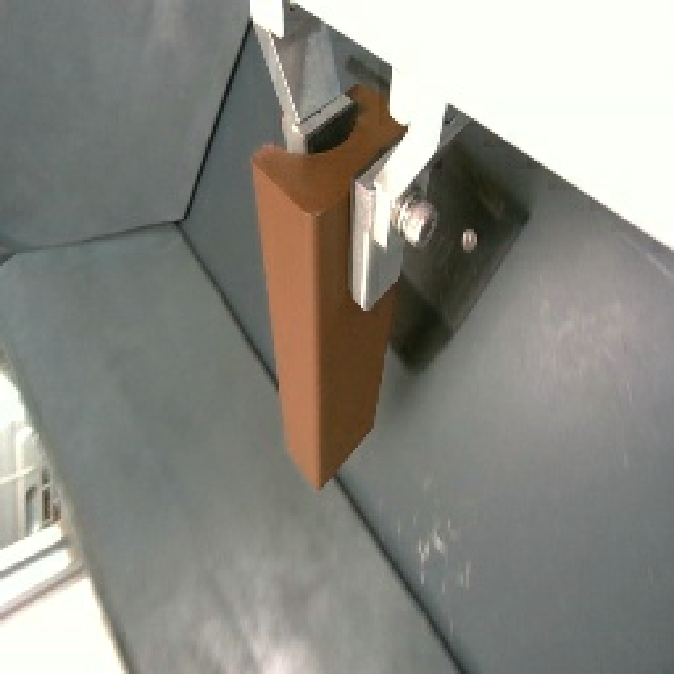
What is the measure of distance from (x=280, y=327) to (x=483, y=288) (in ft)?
0.598

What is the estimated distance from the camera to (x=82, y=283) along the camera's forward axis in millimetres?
459

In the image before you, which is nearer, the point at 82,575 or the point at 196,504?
the point at 196,504

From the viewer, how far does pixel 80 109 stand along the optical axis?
41.5cm

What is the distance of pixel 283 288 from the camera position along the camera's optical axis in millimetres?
138

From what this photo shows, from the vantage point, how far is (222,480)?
0.376m

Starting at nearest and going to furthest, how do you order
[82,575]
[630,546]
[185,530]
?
[630,546] → [185,530] → [82,575]

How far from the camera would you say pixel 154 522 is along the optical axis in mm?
368

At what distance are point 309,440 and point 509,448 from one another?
17.0 centimetres

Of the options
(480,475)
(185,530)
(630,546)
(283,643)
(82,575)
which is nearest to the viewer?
(630,546)

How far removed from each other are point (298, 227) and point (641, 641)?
0.296 meters

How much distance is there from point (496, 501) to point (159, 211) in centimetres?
40.5

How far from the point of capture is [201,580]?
0.349m

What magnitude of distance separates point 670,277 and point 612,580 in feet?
0.477

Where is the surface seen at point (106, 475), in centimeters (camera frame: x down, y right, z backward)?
(9.8, -21.0, -38.5)

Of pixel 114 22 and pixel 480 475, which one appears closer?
pixel 480 475

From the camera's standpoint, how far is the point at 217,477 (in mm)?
377

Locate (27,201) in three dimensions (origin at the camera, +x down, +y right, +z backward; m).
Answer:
(-0.114, -0.338, -0.455)

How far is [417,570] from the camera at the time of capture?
1.116ft

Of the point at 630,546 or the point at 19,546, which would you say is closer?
the point at 630,546

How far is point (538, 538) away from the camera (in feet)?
0.929

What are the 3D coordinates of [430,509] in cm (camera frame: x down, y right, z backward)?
(10.4, 8.1, -32.9)

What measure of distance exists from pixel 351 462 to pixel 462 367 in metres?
0.123
